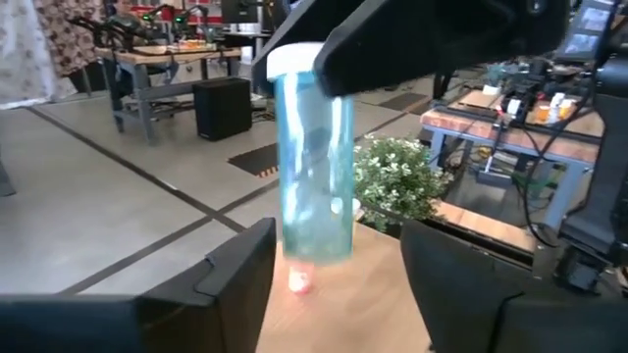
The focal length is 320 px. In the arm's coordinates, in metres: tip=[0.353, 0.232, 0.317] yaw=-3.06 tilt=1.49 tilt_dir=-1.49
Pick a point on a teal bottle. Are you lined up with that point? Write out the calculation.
Teal bottle: pixel (314, 161)
Going straight down, the gripper lands at: (345, 234)
Error right in the image ≈ -0.012 m
Error up in the image ≈ 0.000 m
Image right, in the arm's axes = (cos(yaw), sin(yaw)) = (cos(-3.06), sin(-3.06)) = (-0.997, -0.082)
Image up, in the arm's axes = (-sin(yaw), cos(yaw)) = (0.082, -0.997)
Move = error right · image right + error up · image up = -0.012 · (-0.997, -0.082) + 0.000 · (0.082, -0.997) = (0.012, 0.001) m
Target = tip + move = (0.353, 0.232) + (0.012, 0.001) = (0.365, 0.233) m
Length of the move = √(0.012² + 0.001²) = 0.012 m
Lined up (within 0.02 m)? 0.012 < 0.02, so yes
